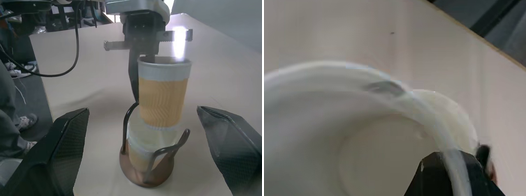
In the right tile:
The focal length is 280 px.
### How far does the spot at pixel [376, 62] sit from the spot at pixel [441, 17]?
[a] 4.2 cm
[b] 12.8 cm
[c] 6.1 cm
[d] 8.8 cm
[d] 8.8 cm

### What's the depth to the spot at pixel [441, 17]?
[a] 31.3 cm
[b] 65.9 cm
[a] 31.3 cm

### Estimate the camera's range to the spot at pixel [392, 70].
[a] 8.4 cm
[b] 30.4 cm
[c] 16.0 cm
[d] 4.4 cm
[b] 30.4 cm

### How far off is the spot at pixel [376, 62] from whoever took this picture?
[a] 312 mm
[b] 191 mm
[a] 312 mm

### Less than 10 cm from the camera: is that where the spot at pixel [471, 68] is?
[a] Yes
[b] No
[b] No

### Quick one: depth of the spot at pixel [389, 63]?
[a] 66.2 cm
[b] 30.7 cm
[b] 30.7 cm

